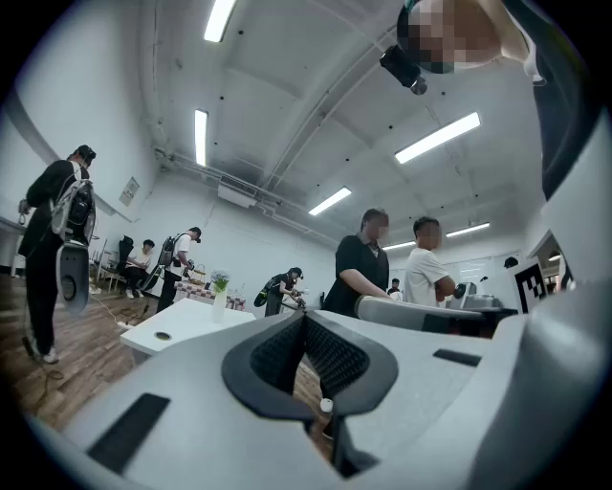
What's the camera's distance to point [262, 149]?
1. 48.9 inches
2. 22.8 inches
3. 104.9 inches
3.
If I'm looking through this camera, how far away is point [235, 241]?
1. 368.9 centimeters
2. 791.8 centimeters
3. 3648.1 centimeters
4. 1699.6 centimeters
1.
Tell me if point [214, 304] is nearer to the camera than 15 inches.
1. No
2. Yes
1.
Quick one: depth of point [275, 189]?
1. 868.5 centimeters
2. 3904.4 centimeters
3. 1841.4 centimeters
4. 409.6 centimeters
4.
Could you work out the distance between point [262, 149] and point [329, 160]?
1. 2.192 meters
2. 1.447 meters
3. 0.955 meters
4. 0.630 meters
2.
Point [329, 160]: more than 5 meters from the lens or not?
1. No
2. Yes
1.
